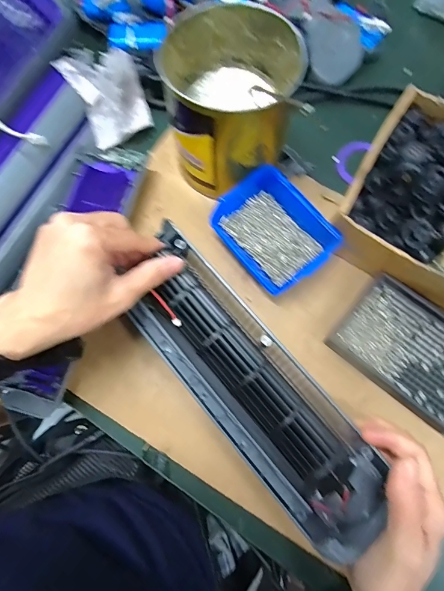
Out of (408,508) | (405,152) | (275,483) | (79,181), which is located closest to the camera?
(408,508)

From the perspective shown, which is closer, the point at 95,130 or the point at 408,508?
the point at 408,508

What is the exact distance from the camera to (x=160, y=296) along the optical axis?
0.287 meters

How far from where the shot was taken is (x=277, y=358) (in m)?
0.311

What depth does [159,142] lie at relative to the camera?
0.405 m

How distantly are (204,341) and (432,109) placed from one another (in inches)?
12.56

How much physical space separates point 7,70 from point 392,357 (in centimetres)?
46.7

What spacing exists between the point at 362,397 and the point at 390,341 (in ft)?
0.202

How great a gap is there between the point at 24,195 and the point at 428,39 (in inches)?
20.49

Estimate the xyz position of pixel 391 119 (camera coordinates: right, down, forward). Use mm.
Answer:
(163, -169, 330)

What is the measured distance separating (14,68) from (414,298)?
456mm

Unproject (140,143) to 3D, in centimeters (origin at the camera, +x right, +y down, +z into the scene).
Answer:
(-9.7, -18.1, 40.8)

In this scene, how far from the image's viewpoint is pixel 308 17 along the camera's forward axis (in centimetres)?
38.3

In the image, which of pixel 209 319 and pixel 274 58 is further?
pixel 274 58

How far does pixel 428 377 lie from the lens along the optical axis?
32.0 centimetres

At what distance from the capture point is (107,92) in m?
0.382

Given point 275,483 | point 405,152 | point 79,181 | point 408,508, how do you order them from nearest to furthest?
point 408,508
point 275,483
point 405,152
point 79,181

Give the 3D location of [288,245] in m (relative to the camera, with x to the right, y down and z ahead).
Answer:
(0.069, -0.051, 0.356)

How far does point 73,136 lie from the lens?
379mm

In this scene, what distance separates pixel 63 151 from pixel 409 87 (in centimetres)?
36.2

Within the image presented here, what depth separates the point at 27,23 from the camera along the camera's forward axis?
420 mm

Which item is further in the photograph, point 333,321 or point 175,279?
point 333,321

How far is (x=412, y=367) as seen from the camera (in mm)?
321
